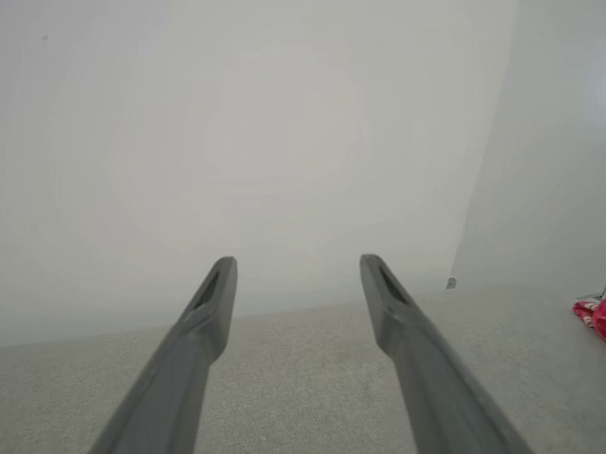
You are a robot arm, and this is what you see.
> Order the spot at pixel <236, 27> and the spot at pixel <317, 72> by distance to the camera: which is closest?
The spot at pixel <236, 27>
> Tell me whether the spot at pixel <116, 207> is closer to the camera than the spot at pixel <95, 389>. True or false?
False
> The spot at pixel <50, 147> — depth?
Approx. 396 mm
